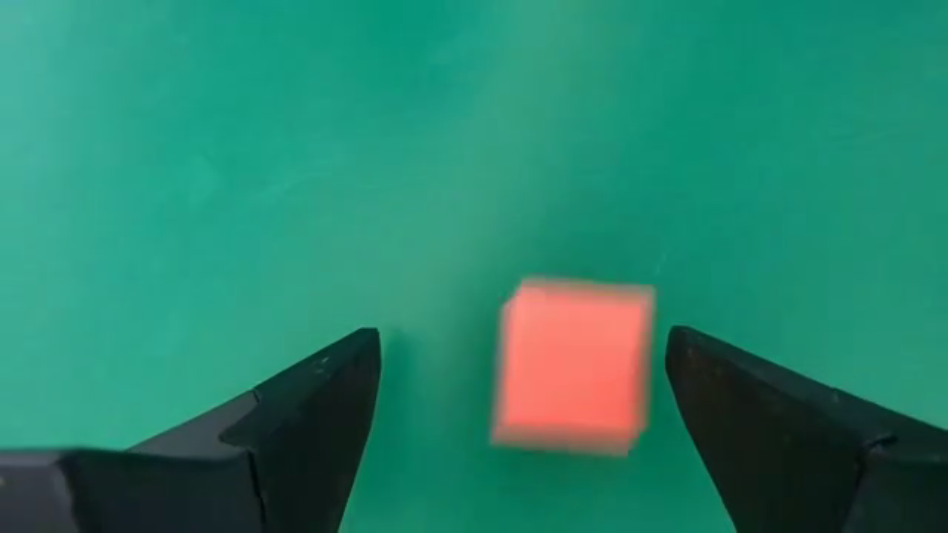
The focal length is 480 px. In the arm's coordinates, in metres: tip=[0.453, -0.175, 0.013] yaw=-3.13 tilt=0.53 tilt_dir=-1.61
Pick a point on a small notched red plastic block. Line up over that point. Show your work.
Small notched red plastic block: at (578, 324)
Going straight down, the gripper lands at: (522, 354)
Gap right in the image ≈ 0.011 m
Gap up in the image ≈ 0.006 m
Image right, in the arm's axes = (cos(yaw), sin(yaw)) = (cos(-3.13), sin(-3.13)) = (-1.000, -0.012)
Image up, in the arm's axes = (-sin(yaw), cos(yaw)) = (0.012, -1.000)
Move = gap right · image right + gap up · image up = 0.011 · (-1.000, -0.012) + 0.006 · (0.012, -1.000) = (-0.011, -0.006) m
New position = tip + move = (0.453, -0.175) + (-0.011, -0.006) = (0.442, -0.181) m
Length of the move = √((-0.011)² + (-0.006)²) = 0.013 m
Lined up to begin with (within 0.02 m)? 0.013 < 0.02, so yes
